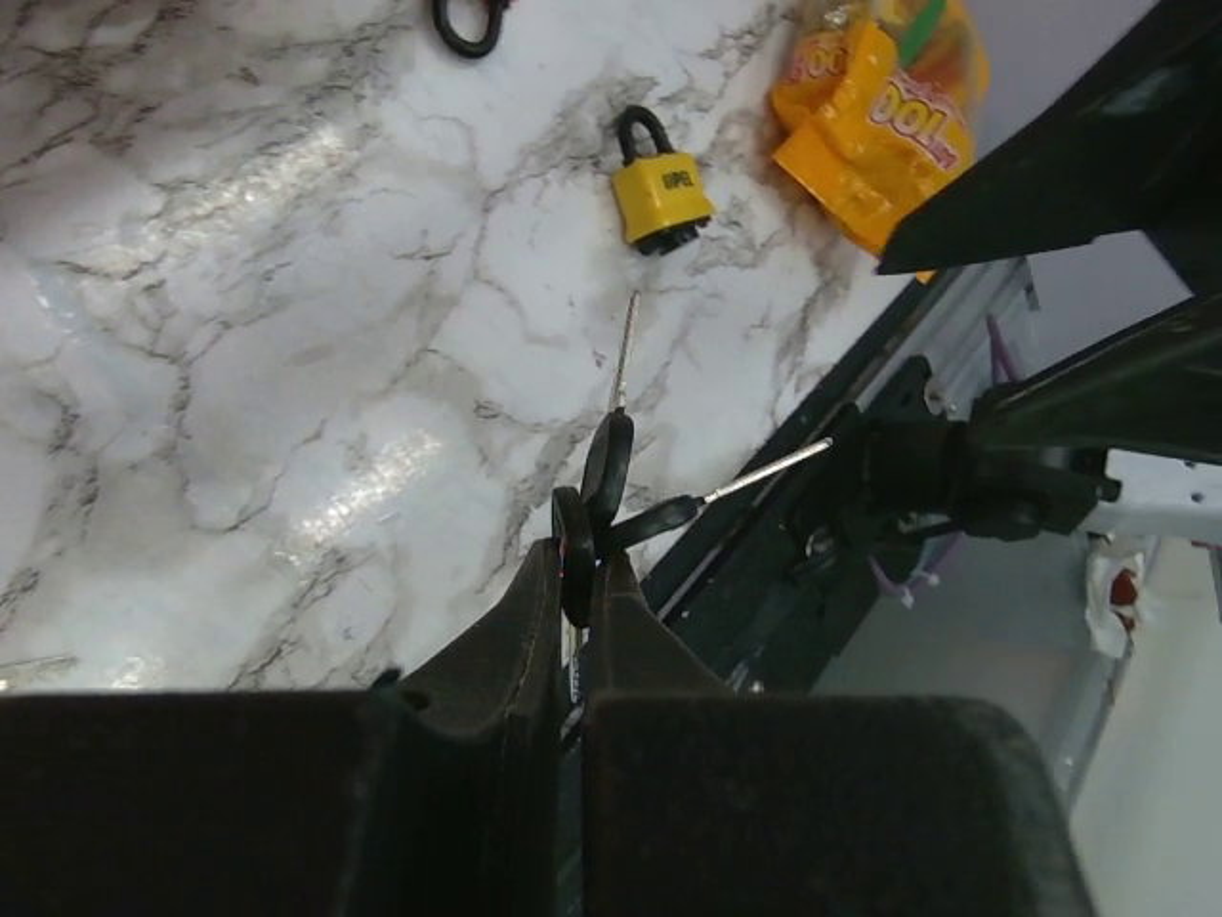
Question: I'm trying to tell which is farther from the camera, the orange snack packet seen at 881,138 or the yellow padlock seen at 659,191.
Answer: The orange snack packet

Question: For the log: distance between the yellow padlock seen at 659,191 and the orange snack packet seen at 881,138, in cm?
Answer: Roughly 16.2 cm

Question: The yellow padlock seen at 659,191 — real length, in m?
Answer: Roughly 0.069 m

